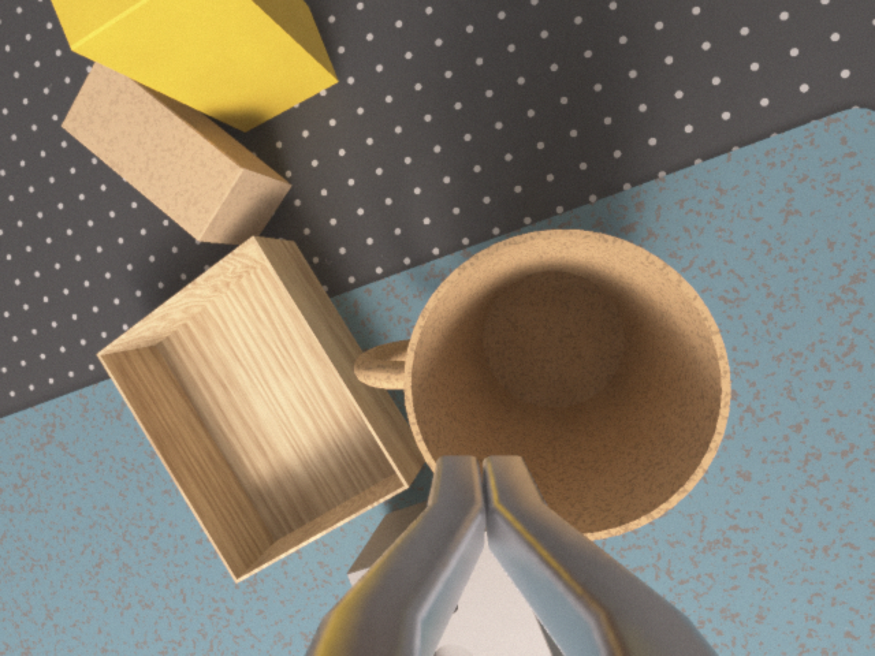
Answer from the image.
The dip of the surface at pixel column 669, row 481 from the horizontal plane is 87 degrees.
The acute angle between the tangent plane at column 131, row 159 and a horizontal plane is 0 degrees.
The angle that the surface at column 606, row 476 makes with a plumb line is 4 degrees.
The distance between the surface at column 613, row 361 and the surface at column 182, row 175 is 23.2cm.
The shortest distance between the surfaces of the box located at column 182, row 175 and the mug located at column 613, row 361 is 10.5cm.
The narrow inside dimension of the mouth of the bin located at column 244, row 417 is 11.0cm.
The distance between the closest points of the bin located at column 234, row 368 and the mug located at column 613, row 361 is 2.7cm.
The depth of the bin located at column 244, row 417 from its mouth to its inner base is 4.1cm.
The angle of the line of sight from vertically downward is 13 degrees.
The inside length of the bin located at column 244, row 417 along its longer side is 14.1cm.
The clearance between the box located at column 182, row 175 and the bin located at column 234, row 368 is 1.3cm.
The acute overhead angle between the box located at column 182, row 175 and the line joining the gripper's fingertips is 37 degrees.
